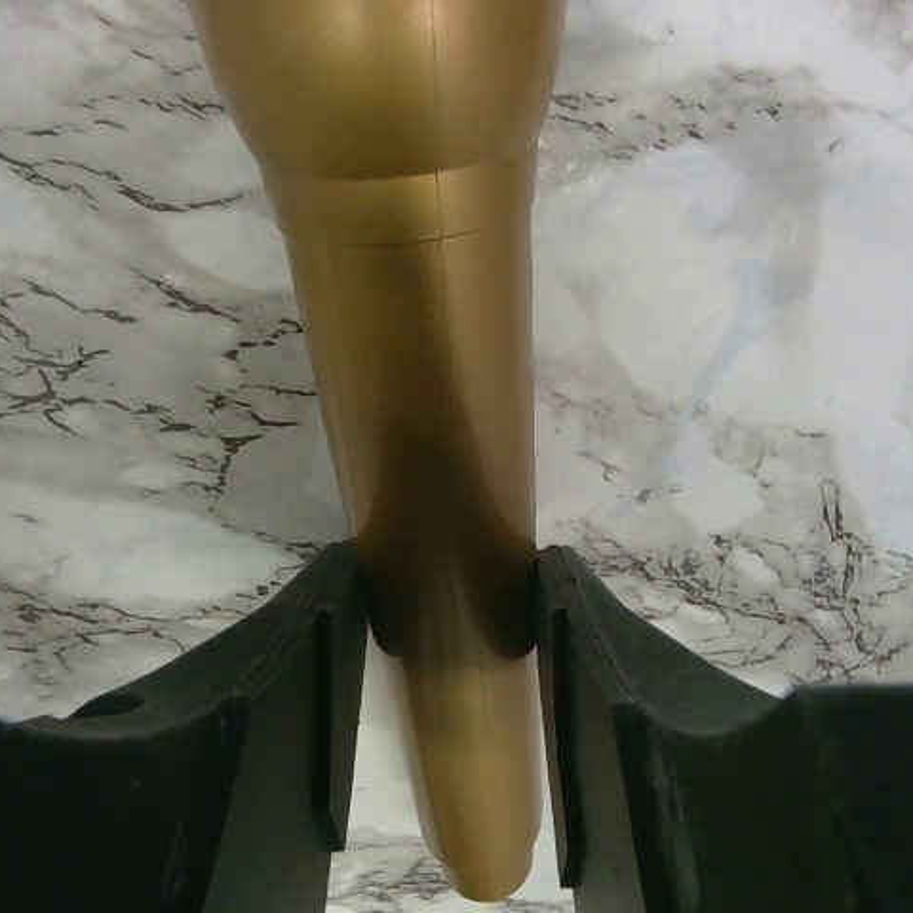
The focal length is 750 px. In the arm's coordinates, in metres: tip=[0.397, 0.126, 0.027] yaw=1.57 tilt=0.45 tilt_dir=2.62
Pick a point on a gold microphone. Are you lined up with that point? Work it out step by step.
Gold microphone: at (388, 115)
Going straight down, the gripper lands at: (453, 559)
Error right in the picture: about -0.011 m
Error up in the picture: about 0.083 m
Picture right, in the arm's axes = (cos(yaw), sin(yaw)) = (cos(1.57), sin(1.57)) = (0.001, 1.000)
Picture up, in the arm's axes = (-sin(yaw), cos(yaw)) = (-1.000, 0.001)
Move = error right * picture right + error up * picture up = -0.011 * (0.001, 1.000) + 0.083 * (-1.000, 0.001) = (-0.083, -0.011) m
New position = tip + move = (0.397, 0.126) + (-0.083, -0.011) = (0.314, 0.115) m
Distance to move = sqrt((-0.083)^2 + (-0.011)^2) = 0.084 m
Lined up (within 0.02 m)? 0.084 >= 0.02, so no
